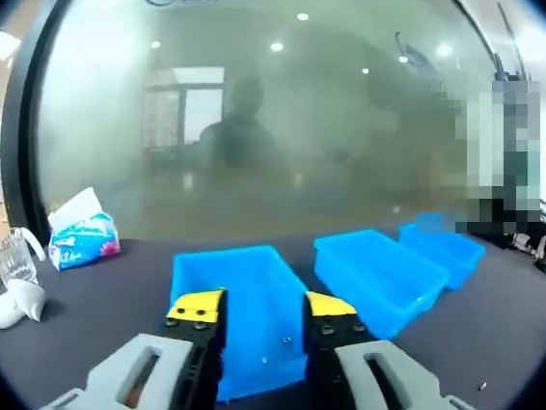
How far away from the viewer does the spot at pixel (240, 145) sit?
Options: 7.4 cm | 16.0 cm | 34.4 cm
34.4 cm

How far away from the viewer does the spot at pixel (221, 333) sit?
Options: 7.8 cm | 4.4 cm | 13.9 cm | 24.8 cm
7.8 cm

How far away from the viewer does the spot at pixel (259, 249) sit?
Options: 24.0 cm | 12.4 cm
24.0 cm

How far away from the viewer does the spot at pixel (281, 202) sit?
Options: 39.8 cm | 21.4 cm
39.8 cm

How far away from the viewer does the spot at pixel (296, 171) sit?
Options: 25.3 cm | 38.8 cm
38.8 cm

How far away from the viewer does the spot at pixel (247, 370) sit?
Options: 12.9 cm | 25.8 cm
12.9 cm

